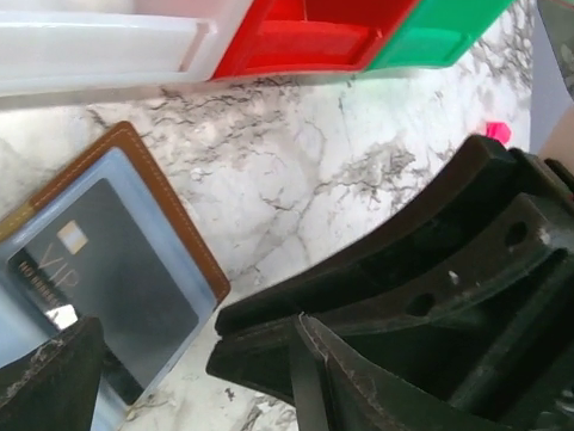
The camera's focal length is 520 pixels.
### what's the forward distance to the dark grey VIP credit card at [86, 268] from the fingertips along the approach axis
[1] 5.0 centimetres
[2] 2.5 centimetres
1

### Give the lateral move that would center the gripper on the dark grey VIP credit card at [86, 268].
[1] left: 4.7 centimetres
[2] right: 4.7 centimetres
1

